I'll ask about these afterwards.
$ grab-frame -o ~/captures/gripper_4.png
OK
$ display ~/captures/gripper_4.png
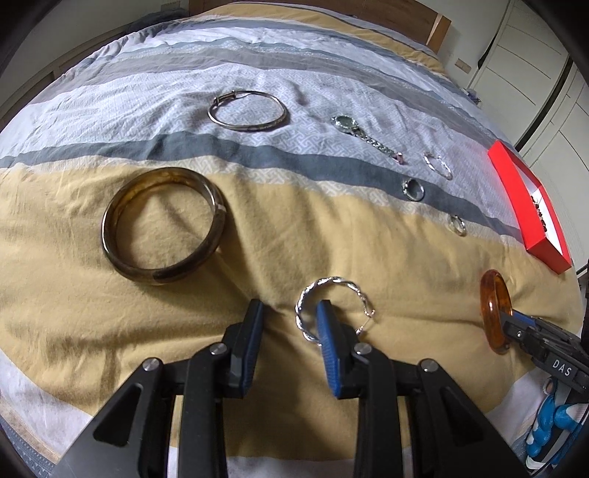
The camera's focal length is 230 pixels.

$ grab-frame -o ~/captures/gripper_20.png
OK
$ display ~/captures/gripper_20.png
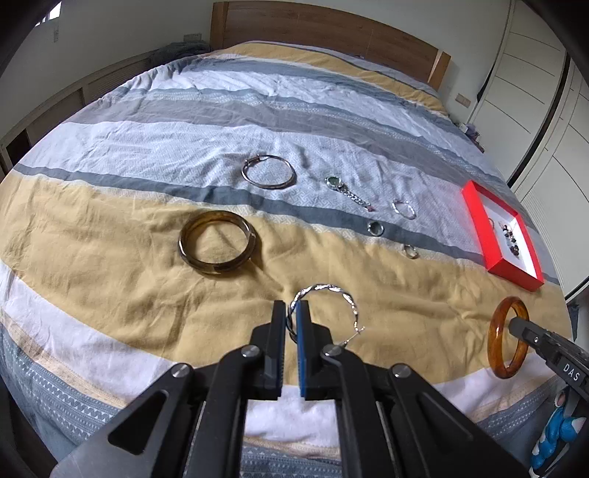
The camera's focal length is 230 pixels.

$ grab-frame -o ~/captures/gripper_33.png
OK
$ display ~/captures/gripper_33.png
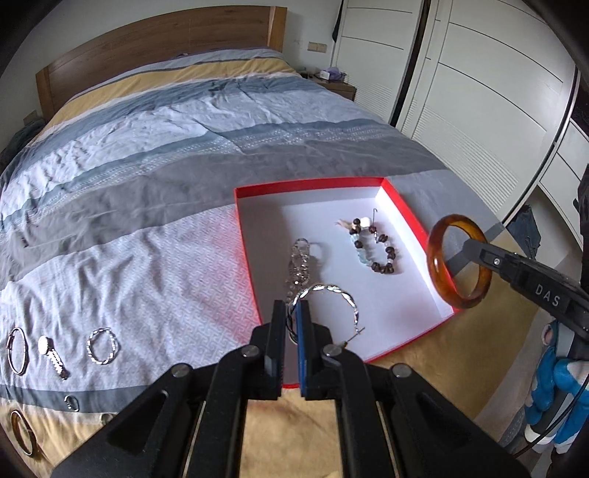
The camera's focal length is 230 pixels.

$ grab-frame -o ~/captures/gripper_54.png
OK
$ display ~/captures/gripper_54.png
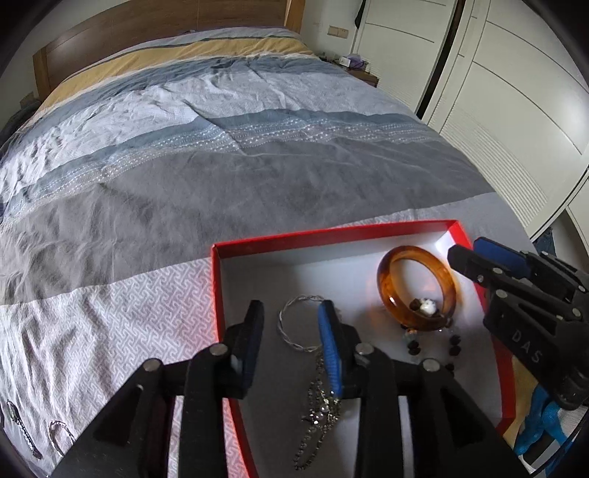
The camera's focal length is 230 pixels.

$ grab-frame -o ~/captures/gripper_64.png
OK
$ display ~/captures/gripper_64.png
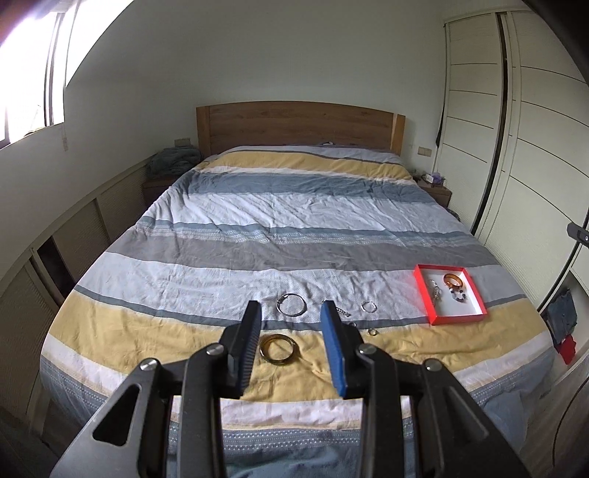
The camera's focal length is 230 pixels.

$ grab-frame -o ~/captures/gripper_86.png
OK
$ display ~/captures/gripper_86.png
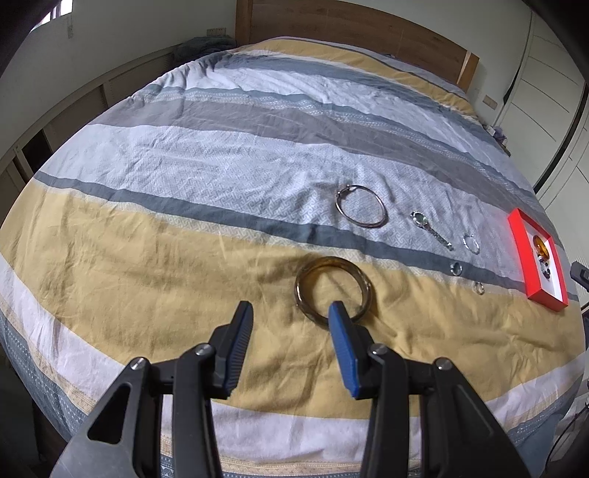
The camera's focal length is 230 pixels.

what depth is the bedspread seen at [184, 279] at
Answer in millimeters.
About 199 mm
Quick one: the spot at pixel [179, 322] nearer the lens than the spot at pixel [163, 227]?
Yes
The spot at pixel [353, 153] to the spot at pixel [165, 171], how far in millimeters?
About 301 mm
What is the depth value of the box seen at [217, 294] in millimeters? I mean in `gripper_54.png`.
About 110 mm
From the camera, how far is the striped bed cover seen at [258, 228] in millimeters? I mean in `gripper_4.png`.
About 117 mm
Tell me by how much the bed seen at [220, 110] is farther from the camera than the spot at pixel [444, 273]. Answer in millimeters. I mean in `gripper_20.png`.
About 163 mm
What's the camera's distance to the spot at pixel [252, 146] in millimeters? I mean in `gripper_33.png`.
About 384 mm
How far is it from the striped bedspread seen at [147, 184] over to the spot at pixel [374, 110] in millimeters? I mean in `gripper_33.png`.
About 1551 mm
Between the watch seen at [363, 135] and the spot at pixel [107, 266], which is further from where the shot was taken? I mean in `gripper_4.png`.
The watch seen at [363, 135]
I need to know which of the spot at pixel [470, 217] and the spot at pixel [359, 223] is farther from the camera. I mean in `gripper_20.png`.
The spot at pixel [470, 217]
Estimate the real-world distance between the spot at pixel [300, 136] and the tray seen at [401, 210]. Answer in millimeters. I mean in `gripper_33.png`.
About 273 mm
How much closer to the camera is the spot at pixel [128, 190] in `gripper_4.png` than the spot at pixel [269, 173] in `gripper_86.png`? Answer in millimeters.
181 mm
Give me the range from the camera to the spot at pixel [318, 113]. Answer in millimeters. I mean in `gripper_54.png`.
About 338 mm
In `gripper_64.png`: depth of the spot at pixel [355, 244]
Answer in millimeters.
About 773 mm
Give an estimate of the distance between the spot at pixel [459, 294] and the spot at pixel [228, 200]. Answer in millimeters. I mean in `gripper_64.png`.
About 1030 mm
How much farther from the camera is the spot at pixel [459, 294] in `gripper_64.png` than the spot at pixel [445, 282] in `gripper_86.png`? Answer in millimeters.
331 mm
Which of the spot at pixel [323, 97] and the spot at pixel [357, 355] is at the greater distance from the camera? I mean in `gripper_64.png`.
The spot at pixel [323, 97]
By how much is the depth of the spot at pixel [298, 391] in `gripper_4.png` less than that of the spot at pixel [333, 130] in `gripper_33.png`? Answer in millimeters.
398 mm
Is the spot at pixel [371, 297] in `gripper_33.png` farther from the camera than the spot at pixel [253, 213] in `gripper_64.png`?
No
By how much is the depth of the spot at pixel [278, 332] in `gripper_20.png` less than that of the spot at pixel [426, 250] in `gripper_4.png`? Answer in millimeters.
43 mm
